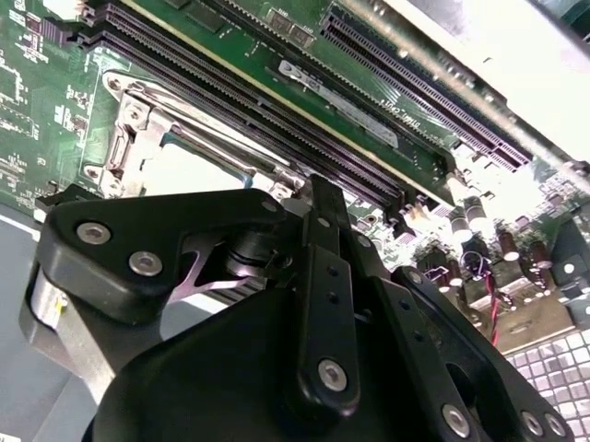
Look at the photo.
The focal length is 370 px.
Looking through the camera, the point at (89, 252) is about 7.0 cm away.
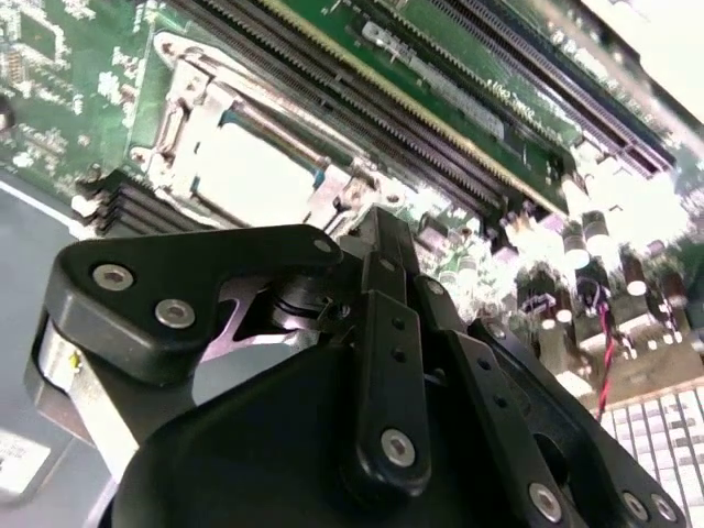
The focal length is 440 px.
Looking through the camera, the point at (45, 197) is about 22.4 cm away.
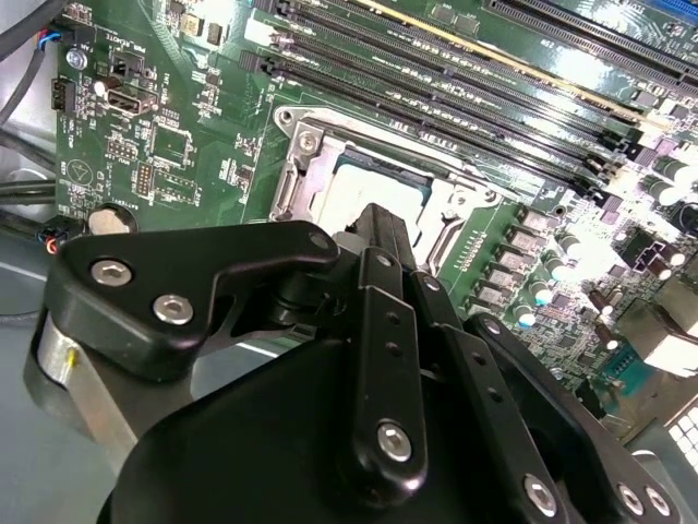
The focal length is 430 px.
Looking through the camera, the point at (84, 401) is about 7.4 cm away.
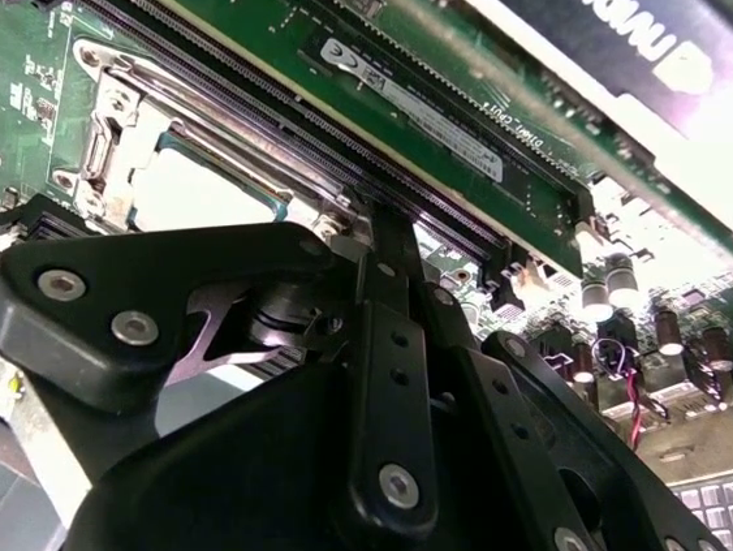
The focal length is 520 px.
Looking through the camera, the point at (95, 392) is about 7.0 cm away.
